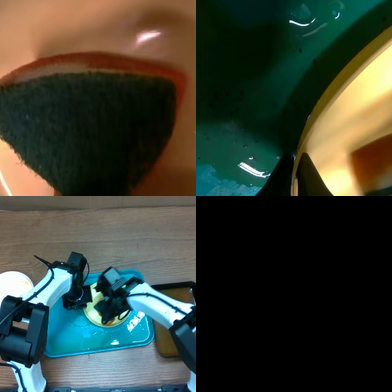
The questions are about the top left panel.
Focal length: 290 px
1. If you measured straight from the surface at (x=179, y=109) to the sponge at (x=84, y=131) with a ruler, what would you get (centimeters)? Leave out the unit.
3.4
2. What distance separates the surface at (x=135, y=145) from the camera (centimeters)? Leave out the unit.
6.9
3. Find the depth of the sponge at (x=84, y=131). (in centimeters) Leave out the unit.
6.8
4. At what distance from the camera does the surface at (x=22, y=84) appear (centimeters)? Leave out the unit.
7.3
